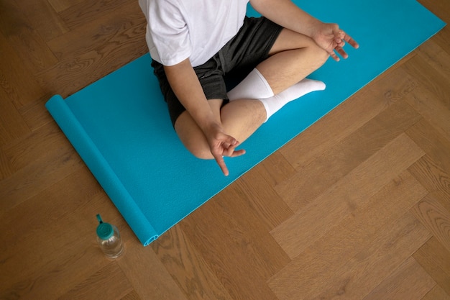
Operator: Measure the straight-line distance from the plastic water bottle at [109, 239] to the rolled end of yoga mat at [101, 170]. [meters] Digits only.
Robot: 0.25
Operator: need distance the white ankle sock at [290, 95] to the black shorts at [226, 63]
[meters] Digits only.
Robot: 0.26
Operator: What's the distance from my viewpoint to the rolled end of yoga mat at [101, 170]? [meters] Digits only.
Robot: 2.41
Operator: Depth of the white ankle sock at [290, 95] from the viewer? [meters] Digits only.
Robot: 2.54
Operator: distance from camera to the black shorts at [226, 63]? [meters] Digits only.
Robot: 2.46
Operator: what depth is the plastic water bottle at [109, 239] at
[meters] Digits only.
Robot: 2.28
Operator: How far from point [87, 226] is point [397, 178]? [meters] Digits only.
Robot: 1.07
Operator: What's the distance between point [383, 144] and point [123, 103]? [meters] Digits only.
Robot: 0.94
